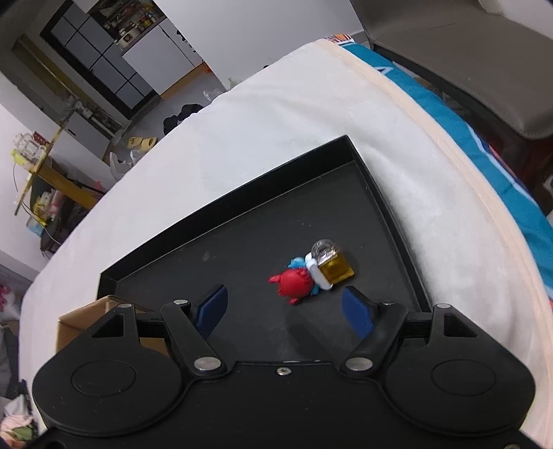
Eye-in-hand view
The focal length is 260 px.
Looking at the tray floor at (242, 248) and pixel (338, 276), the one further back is the tray floor at (242, 248).
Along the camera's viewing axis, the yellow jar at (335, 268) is 177 millimetres out.
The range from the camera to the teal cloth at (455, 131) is 193 millimetres.
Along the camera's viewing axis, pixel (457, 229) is 155 millimetres out.
